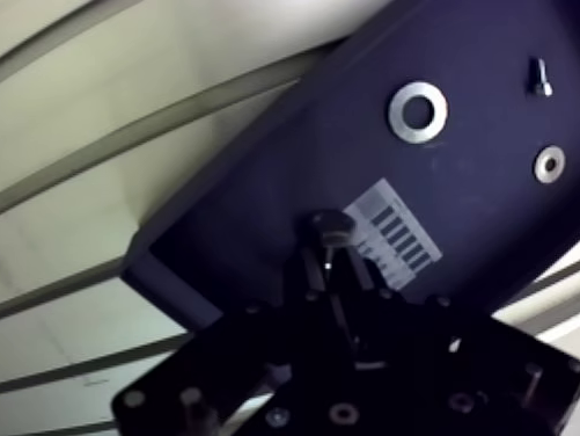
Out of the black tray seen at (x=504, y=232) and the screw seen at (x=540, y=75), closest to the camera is the screw.
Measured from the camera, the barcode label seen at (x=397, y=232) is 7.2 inches away.
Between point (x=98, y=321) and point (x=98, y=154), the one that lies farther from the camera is point (x=98, y=321).
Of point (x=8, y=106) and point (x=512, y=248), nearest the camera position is point (x=8, y=106).
